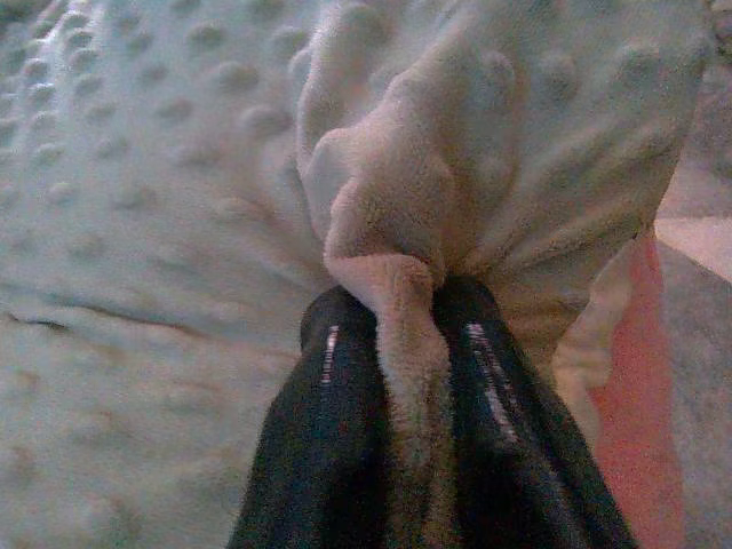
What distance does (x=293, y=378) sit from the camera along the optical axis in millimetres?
65

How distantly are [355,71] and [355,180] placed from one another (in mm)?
41

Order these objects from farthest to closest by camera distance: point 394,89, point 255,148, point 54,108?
point 54,108 > point 255,148 > point 394,89

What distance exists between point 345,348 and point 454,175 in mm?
47

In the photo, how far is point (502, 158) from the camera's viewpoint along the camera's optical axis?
98 mm

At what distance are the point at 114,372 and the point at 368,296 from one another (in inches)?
2.58

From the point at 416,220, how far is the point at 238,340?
0.05m

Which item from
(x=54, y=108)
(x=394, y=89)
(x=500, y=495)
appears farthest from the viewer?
(x=54, y=108)

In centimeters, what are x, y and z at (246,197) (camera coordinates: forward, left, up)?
(11.0, 2.9, 1.8)

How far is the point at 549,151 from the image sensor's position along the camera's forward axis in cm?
9.9

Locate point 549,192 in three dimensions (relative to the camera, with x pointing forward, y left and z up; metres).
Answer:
(0.099, -0.039, 0.017)

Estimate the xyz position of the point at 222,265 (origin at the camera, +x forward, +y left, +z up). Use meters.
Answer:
(0.106, 0.033, 0.001)

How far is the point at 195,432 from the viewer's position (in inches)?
3.60

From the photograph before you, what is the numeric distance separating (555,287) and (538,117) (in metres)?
0.04

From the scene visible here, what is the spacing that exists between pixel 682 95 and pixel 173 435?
128 mm

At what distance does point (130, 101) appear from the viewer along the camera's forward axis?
128 mm

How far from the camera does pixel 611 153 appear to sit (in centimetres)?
10.0

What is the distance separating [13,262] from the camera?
0.12 m

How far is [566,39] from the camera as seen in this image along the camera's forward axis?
9.9 centimetres

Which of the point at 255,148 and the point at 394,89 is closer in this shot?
the point at 394,89

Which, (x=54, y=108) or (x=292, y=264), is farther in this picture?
(x=54, y=108)

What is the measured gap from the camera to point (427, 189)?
0.08 meters

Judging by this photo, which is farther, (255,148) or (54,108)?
(54,108)
